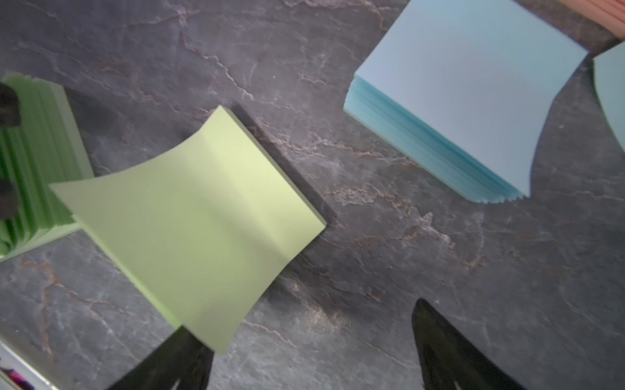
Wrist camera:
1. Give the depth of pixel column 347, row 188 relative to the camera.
11.7 centimetres
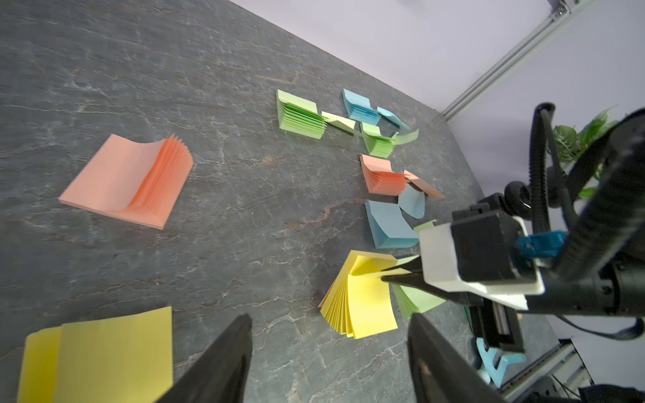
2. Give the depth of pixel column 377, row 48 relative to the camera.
62.3 centimetres
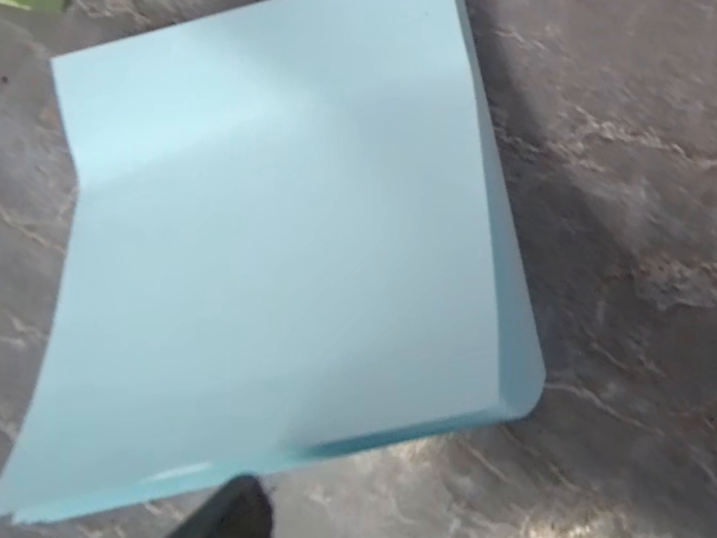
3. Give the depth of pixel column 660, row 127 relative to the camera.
12.2 centimetres
